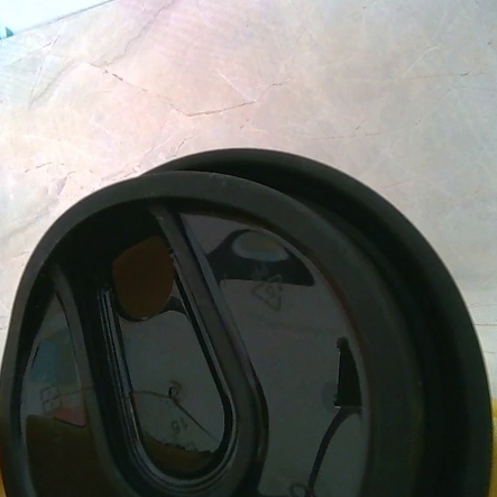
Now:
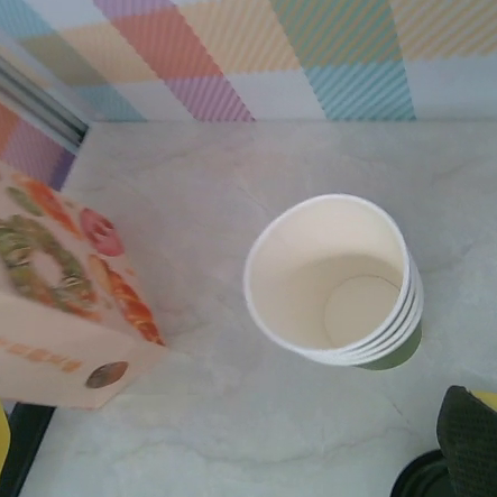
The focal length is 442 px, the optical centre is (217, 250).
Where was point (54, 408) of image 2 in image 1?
out of view
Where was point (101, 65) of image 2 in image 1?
out of view
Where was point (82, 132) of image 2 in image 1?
out of view
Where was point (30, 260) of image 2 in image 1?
out of view
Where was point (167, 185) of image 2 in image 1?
out of view
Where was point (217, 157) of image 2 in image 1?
out of view
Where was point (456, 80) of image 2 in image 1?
out of view
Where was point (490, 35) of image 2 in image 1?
out of view
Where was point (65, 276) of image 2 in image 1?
out of view
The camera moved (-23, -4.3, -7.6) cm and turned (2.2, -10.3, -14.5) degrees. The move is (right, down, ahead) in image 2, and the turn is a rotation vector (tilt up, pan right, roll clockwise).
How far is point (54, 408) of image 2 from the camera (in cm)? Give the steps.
Same point in image 1: out of view, so can't triangulate
Depth ≈ 50.0 cm
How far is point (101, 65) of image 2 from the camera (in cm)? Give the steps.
Same point in image 1: out of view, so can't triangulate
Depth ≈ 51.5 cm
